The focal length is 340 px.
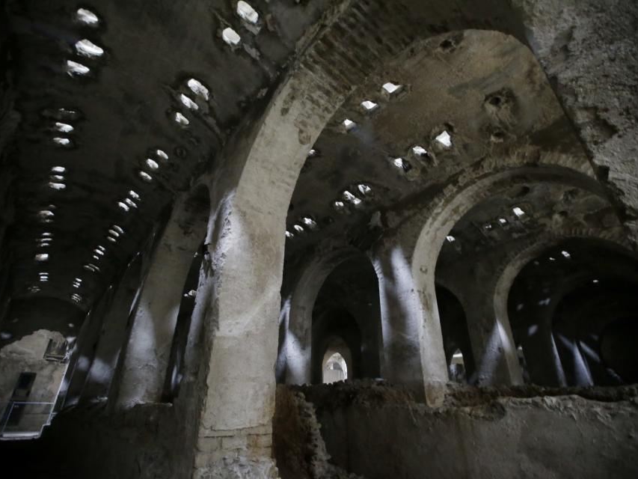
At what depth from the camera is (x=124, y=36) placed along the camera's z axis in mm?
4481

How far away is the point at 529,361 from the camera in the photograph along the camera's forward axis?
1145cm

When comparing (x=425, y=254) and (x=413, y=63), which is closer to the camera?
(x=413, y=63)

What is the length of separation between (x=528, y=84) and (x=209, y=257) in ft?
17.8

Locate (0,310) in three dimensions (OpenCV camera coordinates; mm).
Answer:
(-12730, 2825, 13687)

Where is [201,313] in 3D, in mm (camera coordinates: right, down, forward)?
(-1364, 857, 3949)

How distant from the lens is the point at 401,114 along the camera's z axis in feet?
19.0

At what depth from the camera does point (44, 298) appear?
18082mm

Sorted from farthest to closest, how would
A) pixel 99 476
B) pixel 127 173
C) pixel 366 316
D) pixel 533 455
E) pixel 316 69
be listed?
pixel 366 316 → pixel 127 173 → pixel 99 476 → pixel 316 69 → pixel 533 455

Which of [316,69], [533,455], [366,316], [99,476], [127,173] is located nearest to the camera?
[533,455]

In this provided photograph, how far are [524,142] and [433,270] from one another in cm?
304

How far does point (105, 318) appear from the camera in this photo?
10.2 m

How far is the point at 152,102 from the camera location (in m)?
5.57

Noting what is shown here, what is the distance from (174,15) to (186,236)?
4.20 m

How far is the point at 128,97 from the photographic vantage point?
18.2 ft

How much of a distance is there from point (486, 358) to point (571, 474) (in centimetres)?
607

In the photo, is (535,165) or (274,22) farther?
(535,165)

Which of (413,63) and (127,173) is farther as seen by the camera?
(127,173)

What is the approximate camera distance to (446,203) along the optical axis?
720cm

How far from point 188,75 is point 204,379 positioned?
417 cm

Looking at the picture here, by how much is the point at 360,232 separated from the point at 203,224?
3.75m

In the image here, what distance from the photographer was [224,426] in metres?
3.04

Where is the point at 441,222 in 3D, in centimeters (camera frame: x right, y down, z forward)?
(272, -37, 743)
